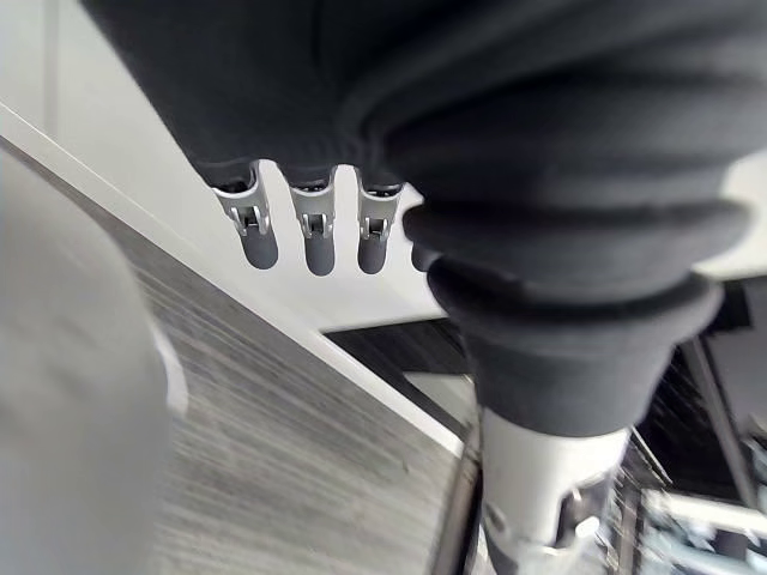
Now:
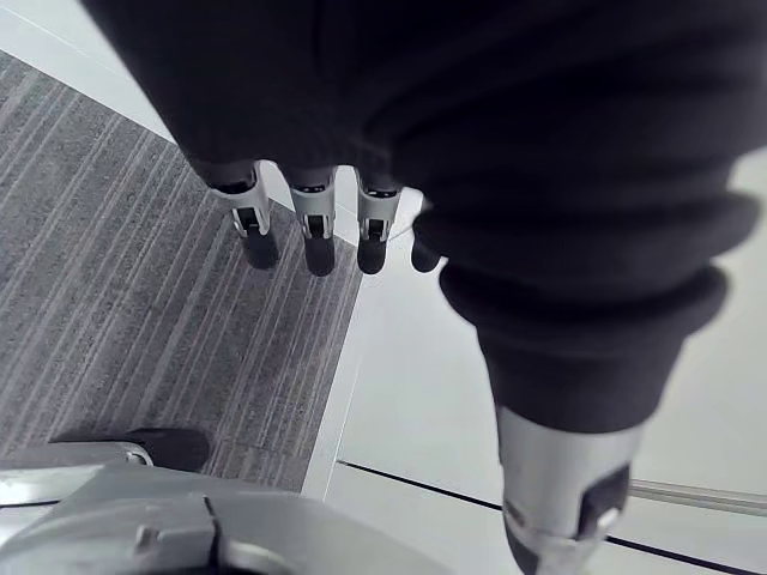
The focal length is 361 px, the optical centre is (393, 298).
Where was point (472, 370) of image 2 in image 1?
hidden
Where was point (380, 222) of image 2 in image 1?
on the gripper
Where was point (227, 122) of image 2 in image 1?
on the gripper
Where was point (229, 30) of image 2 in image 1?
on the gripper
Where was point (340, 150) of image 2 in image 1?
on the gripper
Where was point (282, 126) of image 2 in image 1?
on the gripper
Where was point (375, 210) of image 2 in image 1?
on the gripper
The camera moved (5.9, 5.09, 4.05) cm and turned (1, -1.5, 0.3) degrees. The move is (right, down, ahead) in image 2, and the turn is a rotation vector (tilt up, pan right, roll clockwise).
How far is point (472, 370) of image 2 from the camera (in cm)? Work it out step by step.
In image 1: hidden, so can't triangulate
Estimated depth ≈ 41.5 cm
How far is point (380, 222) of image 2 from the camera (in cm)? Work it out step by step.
In image 1: it moves with the camera, so can't triangulate
Estimated depth ≈ 15.7 cm
